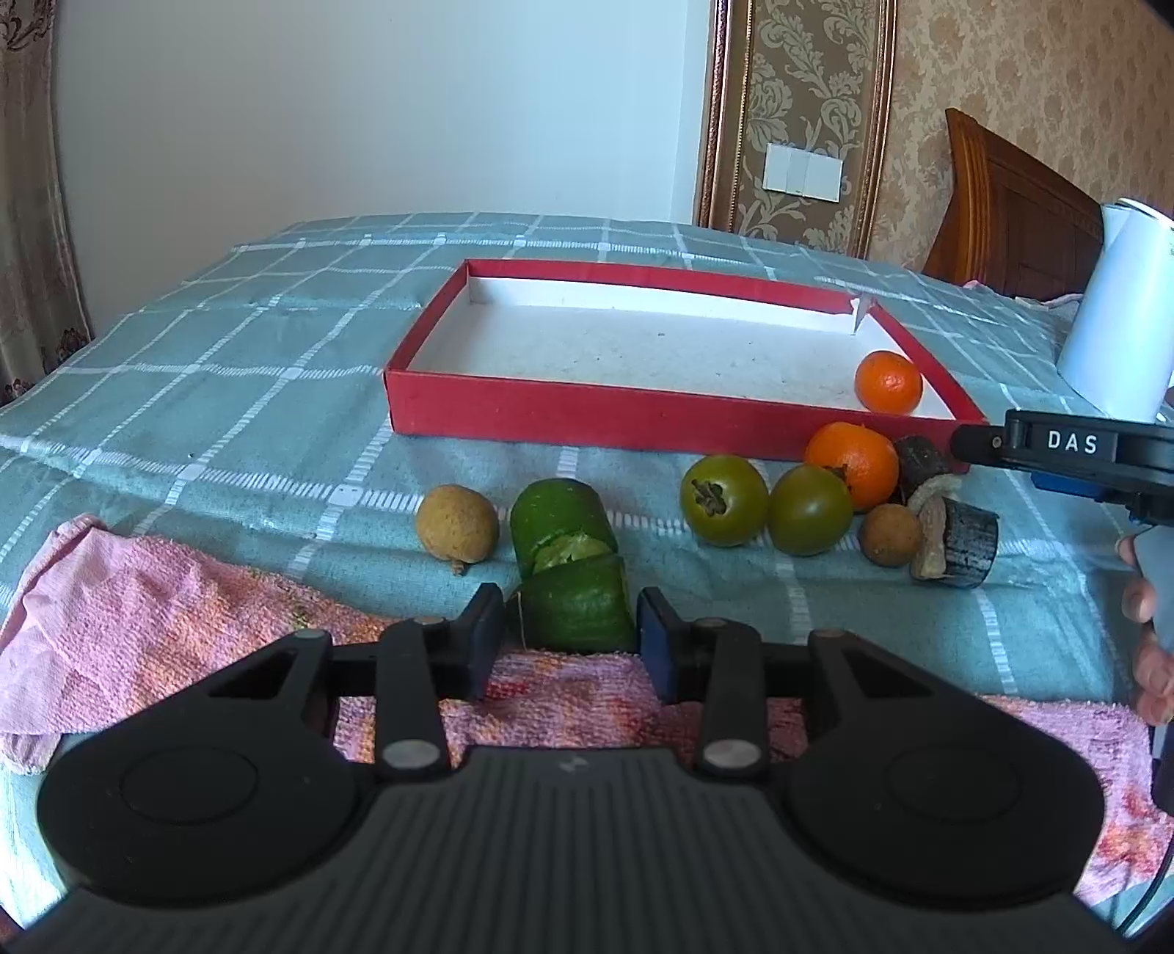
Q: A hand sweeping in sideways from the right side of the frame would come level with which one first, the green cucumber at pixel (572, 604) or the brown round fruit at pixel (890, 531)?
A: the brown round fruit
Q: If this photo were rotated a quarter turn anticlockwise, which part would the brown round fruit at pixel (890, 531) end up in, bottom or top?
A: top
